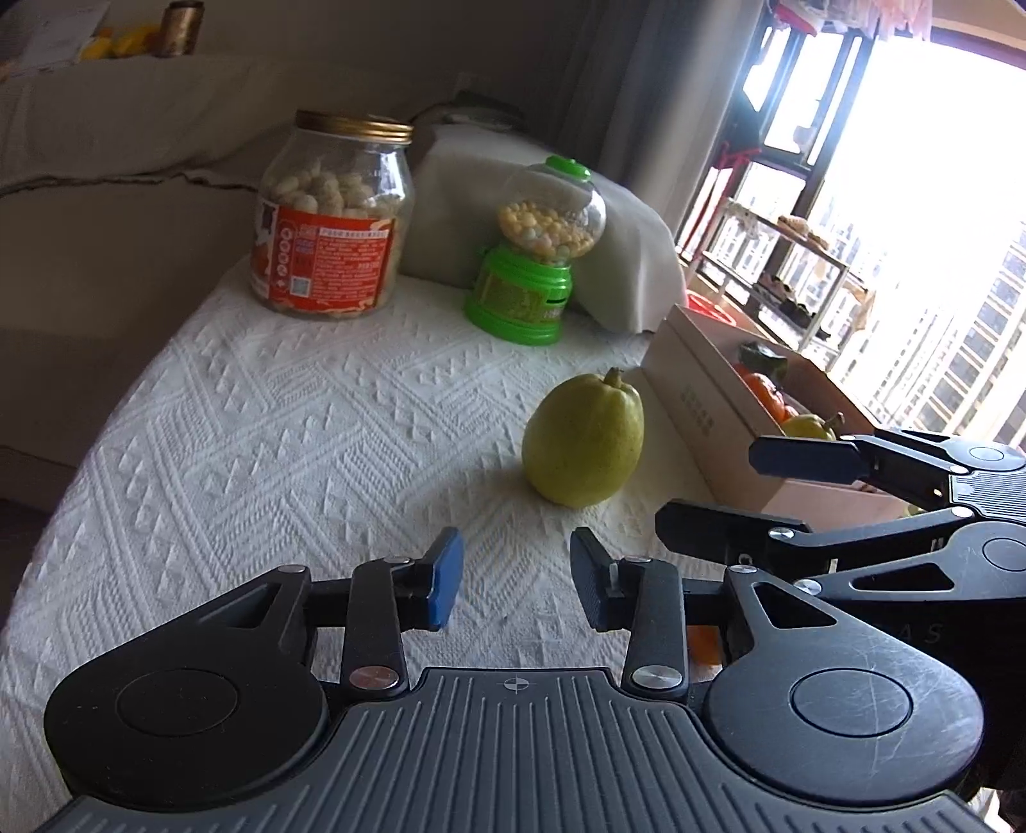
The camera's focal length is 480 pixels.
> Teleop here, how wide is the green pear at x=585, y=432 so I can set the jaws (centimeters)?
~6.0 centimeters
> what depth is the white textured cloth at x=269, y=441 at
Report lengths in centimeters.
~21.3 centimeters
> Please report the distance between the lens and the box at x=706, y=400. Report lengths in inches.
~12.7 inches
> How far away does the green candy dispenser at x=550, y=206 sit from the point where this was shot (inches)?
~13.3 inches
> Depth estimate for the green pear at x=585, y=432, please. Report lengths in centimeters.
~21.5 centimeters
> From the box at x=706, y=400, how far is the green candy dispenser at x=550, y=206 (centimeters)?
~18.5 centimeters
